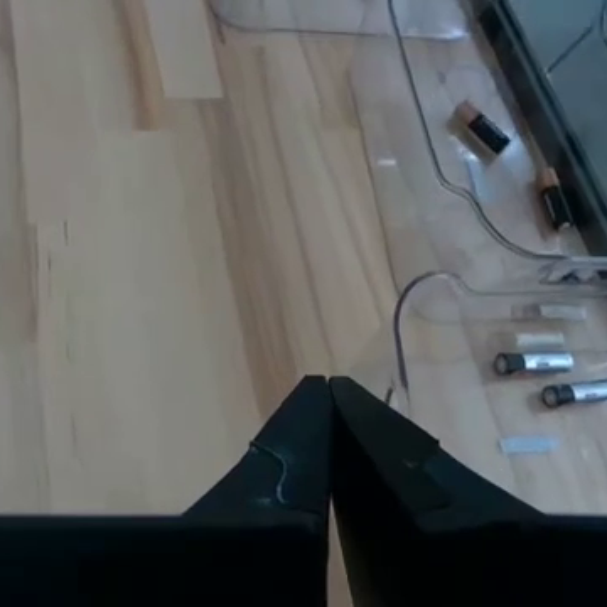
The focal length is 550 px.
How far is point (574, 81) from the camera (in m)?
0.46
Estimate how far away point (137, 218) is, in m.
0.33
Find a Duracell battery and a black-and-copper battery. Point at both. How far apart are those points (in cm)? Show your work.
Duracell battery: pixel (481, 127), depth: about 42.3 cm
Black-and-copper battery: pixel (553, 196), depth: about 40.7 cm
Difference in the image plane: about 7.4 cm
Depth difference = 42.3 - 40.7 = 1.6 cm
Distance = sqrt(difference in the image plane^2 + depth difference^2) = sqrt(7.4^2 + 1.6^2) = 7.6 cm
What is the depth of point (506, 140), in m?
0.42
